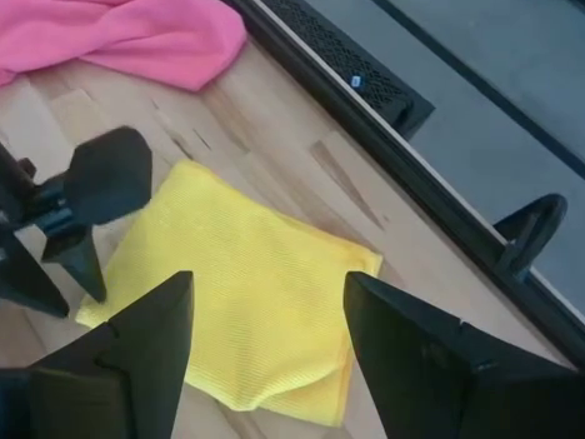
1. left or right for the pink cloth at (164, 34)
Left, judging by the image.
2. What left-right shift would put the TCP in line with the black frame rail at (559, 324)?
Around 24.9 centimetres right.
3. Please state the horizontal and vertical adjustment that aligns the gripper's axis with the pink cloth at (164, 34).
Move 8.0 centimetres left and 8.4 centimetres up.
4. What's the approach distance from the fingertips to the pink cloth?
Around 34.7 centimetres to go.
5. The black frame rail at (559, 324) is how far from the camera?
The depth is 32.0 centimetres.
